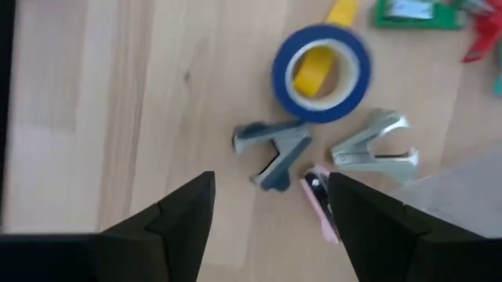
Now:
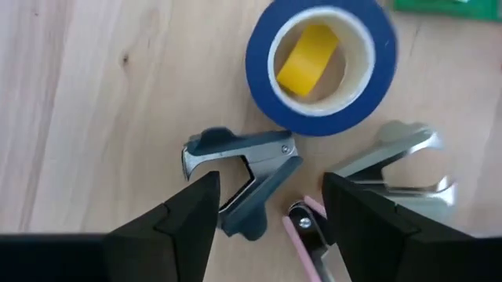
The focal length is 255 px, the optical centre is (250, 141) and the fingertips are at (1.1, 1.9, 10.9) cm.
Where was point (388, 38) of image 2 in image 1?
[365, 59]
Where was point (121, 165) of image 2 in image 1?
[189, 146]
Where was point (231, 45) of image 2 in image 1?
[259, 58]
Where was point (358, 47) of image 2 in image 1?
[347, 63]
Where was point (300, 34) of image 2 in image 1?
[307, 55]
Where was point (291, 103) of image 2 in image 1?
[303, 101]
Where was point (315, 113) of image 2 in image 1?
[319, 109]
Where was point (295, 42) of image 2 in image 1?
[304, 60]
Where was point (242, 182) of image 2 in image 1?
[272, 155]
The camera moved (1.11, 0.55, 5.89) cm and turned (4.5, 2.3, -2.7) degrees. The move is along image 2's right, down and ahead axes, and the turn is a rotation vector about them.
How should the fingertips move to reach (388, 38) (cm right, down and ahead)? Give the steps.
Match in image 1: (365, 59)
Lens distortion: small
Without the rotation = (365, 59) rotated by (-4.5, -2.3, 2.7) degrees = (354, 87)
Shift in y = 87 - 38 = 49 px
Pixels from centre = 87 - 141 = -54 px
Depth = (focal length * move down - pixels from centre * move ahead) / shift = (255 * 0.55 - (-54) * 5.89) / 49 = (140.25 - (-318.06)) / 49 = 458.31 / 49 = 9.4 cm
Right of the camera = (x - centre x) * depth / focal length = (388 - 250) * 9.4 / 255 = 5.1 cm
Down from the camera = (y - centre y) * depth / focal length = (38 - 141) * 9.4 / 255 = -3.8 cm
Offset = (right, down, depth) - fingertips = (5.1, -3.8, 9.4) - (1.1, 1.9, 10.9) = (4.0, -5.7, -1.5) cm
Between the fingers? no
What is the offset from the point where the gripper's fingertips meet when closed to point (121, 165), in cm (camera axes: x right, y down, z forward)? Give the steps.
Match in image 1: (189, 146)
Lens distortion: small
Without the rotation = (189, 146) rotated by (-4.5, -2.3, 2.7) degrees = (177, 163)
Shift in x = 177 - 121 = 56 px
Pixels from centre = 177 - 250 = -73 px
Depth = (focal length * move right - pixels from centre * move ahead) / shift = (255 * 1.11 - (-73) * 5.89) / 56 = (283.05 - (-429.97)) / 56 = 713.02 / 56 = 12.7 cm
Right of the camera = (x - centre x) * depth / focal length = (121 - 250) * 12.7 / 255 = -6.4 cm
Down from the camera = (y - centre y) * depth / focal length = (165 - 141) * 12.7 / 255 = 1.2 cm
Offset = (right, down, depth) - fingertips = (-6.4, 1.2, 12.7) - (1.1, 1.9, 10.9) = (-7.5, -0.7, 1.8) cm
Between the fingers? no
